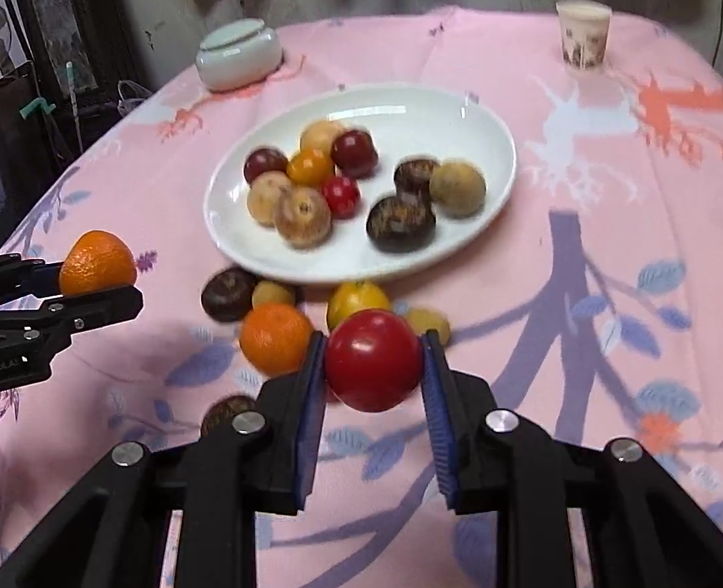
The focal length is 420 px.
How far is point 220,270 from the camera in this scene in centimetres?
31.5

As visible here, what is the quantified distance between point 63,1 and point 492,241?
1731 mm

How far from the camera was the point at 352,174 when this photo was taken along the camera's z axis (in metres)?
0.33

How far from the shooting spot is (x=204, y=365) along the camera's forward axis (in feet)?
0.86

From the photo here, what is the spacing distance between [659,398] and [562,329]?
2.93 inches

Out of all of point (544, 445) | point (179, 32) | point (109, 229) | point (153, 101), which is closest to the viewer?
point (544, 445)

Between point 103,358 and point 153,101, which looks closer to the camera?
point 103,358

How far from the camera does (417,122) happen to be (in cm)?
37.1

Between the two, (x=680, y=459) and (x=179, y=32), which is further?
(x=179, y=32)

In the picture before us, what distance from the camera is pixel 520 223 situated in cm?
28.4

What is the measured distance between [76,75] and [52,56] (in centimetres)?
20.0

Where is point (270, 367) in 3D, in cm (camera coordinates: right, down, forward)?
(-5.1, 4.2, 22.9)

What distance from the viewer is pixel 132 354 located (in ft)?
0.90

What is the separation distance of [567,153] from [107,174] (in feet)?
1.76

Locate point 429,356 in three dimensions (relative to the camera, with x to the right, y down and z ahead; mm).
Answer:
(18, 17, 108)

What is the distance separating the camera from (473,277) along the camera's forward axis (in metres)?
0.27

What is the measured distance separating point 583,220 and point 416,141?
0.551 feet

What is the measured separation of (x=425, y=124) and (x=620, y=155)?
0.612 ft

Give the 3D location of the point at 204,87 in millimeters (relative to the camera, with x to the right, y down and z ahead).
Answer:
(-266, -334, 594)

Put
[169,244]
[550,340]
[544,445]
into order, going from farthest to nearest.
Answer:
[169,244] > [550,340] > [544,445]

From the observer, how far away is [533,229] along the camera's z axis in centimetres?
27.9

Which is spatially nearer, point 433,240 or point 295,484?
point 295,484

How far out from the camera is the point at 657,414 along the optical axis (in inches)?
6.99
